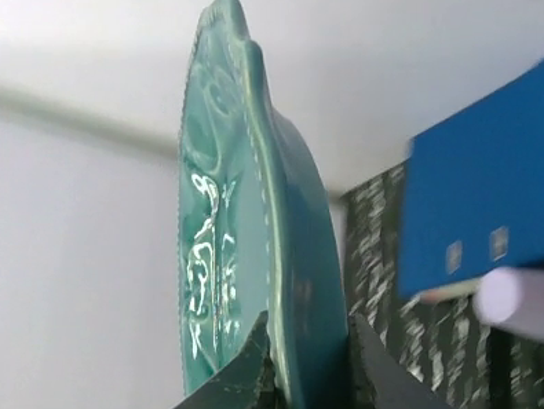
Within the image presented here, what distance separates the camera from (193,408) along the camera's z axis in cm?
8.1

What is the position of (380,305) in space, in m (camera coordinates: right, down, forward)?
(0.204, 0.188, 0.986)

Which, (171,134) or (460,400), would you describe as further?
(171,134)

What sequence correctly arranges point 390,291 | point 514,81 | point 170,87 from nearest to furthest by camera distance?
point 514,81, point 170,87, point 390,291

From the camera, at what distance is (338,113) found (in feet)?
2.945

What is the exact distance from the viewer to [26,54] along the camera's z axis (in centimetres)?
82.8

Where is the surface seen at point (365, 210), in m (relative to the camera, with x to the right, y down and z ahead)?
(0.195, 0.012, 1.113)

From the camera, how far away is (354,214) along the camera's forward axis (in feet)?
3.763

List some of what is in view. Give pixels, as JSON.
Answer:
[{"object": "plate", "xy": [248, 190]}]

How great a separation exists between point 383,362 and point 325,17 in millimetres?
653

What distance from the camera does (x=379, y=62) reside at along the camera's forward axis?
763mm

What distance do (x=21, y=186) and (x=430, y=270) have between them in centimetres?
67.0

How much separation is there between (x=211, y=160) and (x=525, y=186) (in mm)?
567

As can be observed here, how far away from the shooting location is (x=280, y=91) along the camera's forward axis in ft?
2.803

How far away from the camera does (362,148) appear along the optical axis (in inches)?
39.49

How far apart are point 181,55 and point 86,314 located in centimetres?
44.6

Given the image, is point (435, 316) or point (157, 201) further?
point (157, 201)

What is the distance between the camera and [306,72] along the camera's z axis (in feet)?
2.631
